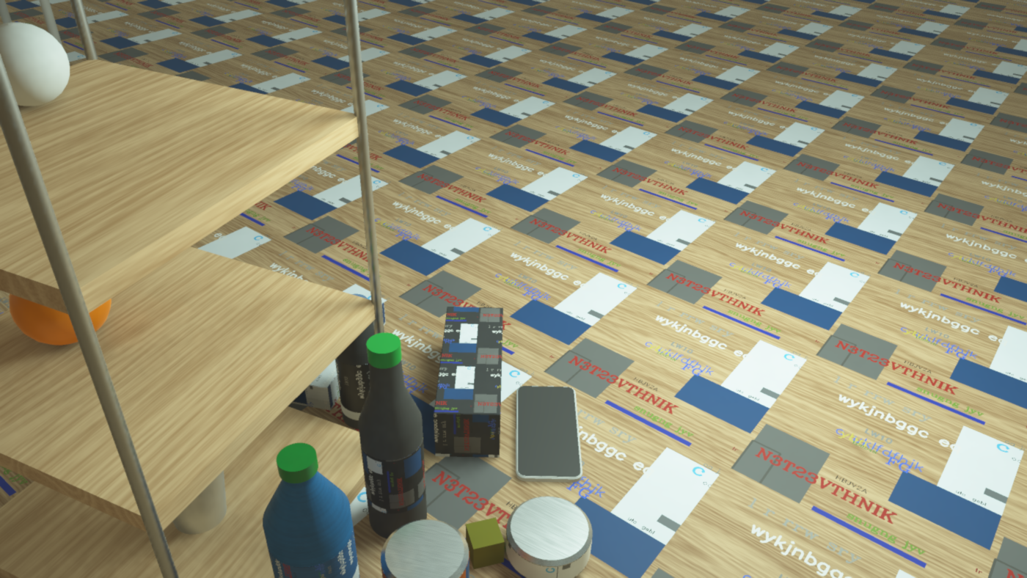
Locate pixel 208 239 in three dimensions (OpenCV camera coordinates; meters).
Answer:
(-0.490, -0.080, 1.282)

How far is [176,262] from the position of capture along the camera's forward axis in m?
0.84

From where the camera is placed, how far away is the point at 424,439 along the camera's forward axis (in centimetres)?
92.7

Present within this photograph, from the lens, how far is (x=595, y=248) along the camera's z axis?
4.233 ft

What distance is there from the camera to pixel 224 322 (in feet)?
2.47

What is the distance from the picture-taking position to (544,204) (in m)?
1.41

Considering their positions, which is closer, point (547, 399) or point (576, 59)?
point (547, 399)

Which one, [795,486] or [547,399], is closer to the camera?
[795,486]

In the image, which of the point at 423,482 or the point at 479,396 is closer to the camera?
the point at 423,482

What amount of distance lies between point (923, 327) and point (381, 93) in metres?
1.23

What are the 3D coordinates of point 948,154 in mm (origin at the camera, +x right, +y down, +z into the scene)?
(890, -275, 1629)

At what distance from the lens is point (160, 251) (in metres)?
0.51

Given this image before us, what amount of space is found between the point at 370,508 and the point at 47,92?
47.5 cm

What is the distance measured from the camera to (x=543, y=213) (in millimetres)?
1383

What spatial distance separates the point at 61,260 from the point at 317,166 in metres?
1.10

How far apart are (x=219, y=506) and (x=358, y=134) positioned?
0.40 meters

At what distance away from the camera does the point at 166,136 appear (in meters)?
0.63
